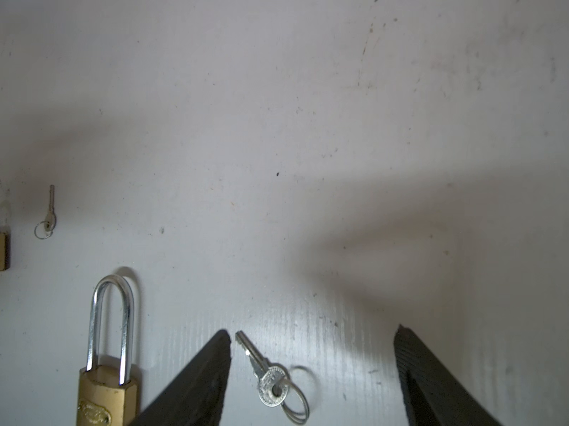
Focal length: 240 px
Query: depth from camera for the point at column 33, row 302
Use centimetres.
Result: Approx. 27.6 centimetres
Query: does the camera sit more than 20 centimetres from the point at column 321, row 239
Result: No
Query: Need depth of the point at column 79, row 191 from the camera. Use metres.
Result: Approx. 0.248 metres
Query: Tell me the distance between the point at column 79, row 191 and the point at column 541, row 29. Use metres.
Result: Approx. 0.343 metres
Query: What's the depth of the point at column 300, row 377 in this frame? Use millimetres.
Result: Approx. 132 millimetres
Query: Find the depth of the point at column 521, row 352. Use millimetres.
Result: Approx. 86 millimetres
